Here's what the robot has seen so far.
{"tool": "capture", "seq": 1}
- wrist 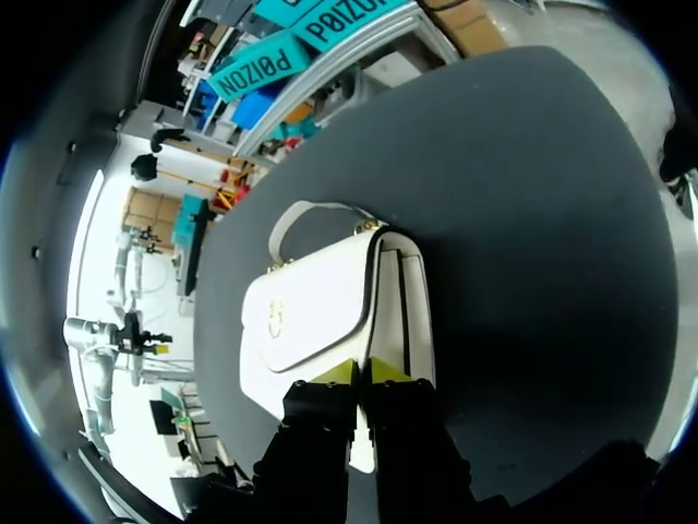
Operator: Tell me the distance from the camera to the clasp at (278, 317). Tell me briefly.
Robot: About 17.5 centimeters.
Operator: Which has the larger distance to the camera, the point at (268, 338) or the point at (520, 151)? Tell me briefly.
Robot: Probably the point at (268, 338).
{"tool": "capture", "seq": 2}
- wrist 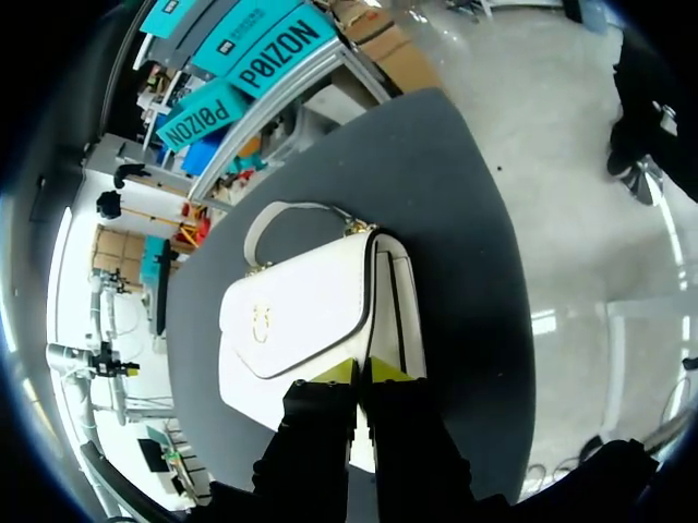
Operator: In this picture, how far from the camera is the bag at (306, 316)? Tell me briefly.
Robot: 15.1 centimeters, roughly.
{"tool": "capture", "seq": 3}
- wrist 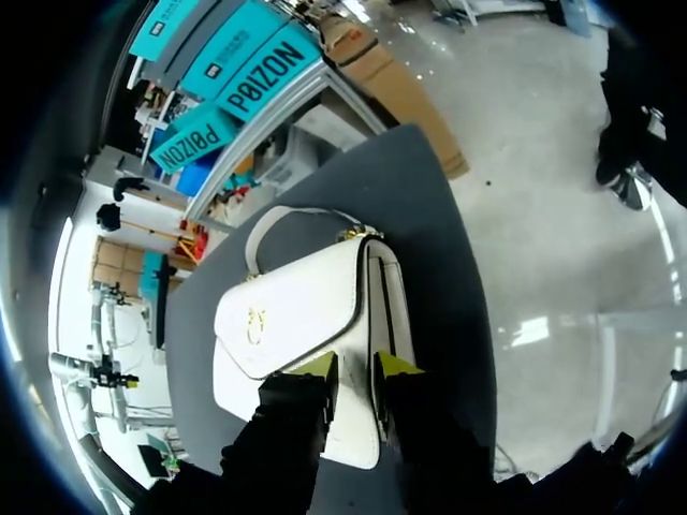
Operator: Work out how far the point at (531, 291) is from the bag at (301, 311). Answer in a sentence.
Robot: I get 83.5 centimeters.
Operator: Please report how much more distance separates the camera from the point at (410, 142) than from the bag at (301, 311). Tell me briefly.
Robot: Approximately 3.0 centimeters.
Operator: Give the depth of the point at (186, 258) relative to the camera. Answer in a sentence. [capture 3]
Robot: The point at (186, 258) sits about 298.6 centimeters away.
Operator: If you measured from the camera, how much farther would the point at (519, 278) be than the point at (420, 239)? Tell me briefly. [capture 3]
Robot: 51.9 centimeters more distance.
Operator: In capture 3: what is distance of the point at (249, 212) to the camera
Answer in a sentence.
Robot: It's about 193.1 centimeters away.
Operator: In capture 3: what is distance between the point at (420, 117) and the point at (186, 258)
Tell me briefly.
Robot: Looks like 383.8 centimeters.
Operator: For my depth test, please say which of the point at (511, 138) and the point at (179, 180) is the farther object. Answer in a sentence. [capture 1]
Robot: That's the point at (179, 180).
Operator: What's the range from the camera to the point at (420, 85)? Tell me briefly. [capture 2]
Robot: Roughly 51.7 centimeters.
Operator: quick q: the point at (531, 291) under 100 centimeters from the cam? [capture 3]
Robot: yes
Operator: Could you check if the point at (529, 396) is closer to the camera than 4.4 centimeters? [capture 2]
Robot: no
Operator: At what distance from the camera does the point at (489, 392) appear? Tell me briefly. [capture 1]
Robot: Maybe 11.5 centimeters.
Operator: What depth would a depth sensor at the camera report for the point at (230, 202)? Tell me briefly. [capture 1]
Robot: Roughly 296.7 centimeters.
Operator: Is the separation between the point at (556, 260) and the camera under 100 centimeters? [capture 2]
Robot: yes
